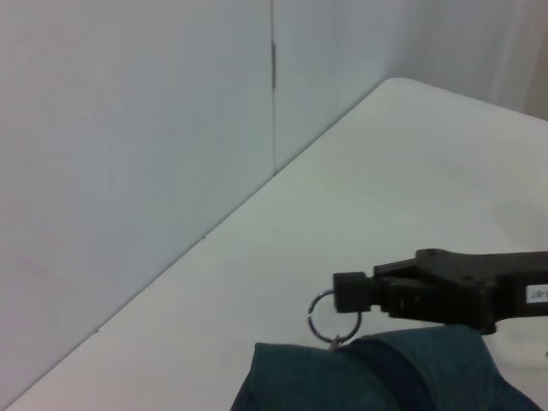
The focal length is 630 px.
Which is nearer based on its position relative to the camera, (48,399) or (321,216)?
(48,399)

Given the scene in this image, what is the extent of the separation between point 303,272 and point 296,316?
0.157 ft

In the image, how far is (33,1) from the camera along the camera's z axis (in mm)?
331

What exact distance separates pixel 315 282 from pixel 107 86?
23.7cm

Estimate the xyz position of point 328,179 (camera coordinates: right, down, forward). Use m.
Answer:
(0.055, -0.026, 0.634)

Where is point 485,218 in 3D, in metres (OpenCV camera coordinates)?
(0.197, 0.013, 0.592)

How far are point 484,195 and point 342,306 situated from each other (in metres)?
0.272

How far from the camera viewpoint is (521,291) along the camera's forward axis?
0.366 meters

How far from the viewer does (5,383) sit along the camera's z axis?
43.4 cm

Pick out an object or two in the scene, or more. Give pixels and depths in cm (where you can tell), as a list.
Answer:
- pale wall (106, 111): 40.7 cm
- ring zip-pull (322, 316)

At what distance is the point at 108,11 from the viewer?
1.230 feet

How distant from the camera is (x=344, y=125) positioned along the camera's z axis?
706mm

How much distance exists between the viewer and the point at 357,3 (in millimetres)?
630

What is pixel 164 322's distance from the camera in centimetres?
49.5

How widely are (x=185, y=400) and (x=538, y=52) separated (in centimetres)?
103.3

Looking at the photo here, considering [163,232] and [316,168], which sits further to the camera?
[316,168]

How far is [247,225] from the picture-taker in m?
0.581

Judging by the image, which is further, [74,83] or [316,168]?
[316,168]
